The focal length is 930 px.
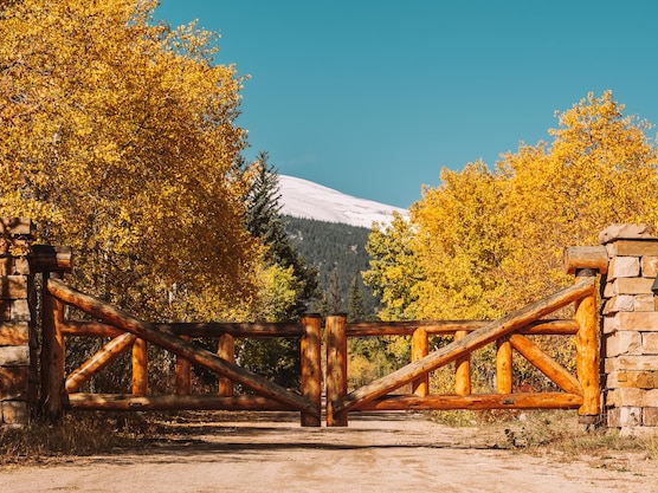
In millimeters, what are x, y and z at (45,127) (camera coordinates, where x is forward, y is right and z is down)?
(16820, -5167, -2179)

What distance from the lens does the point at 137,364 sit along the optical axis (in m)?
12.5

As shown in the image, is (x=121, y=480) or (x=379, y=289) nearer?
(x=121, y=480)

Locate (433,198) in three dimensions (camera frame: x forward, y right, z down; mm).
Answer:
(43386, 4894, -2268)

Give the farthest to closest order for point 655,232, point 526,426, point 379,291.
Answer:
1. point 379,291
2. point 526,426
3. point 655,232

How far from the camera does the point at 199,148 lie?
2255cm

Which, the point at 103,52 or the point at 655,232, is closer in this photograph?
the point at 655,232

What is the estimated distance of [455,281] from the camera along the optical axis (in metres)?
32.6

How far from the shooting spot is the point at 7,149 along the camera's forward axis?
1260 cm

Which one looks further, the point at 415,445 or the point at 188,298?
the point at 188,298

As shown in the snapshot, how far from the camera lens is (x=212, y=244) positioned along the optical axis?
914 inches

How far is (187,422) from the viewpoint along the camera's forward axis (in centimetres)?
2267

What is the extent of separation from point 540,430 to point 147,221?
31.7 feet

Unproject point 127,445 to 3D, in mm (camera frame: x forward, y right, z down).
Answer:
(12572, -2746, 2706)

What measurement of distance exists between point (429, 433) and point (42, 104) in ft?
33.0

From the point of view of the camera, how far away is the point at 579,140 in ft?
104

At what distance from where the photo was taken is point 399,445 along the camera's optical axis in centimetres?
1359

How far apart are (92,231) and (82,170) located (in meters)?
1.50

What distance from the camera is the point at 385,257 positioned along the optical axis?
59.1 m

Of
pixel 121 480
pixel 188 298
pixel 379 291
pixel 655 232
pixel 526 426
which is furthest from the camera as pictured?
pixel 379 291

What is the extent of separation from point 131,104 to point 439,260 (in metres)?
21.4

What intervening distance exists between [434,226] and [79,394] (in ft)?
102

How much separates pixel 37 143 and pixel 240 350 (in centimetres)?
2323
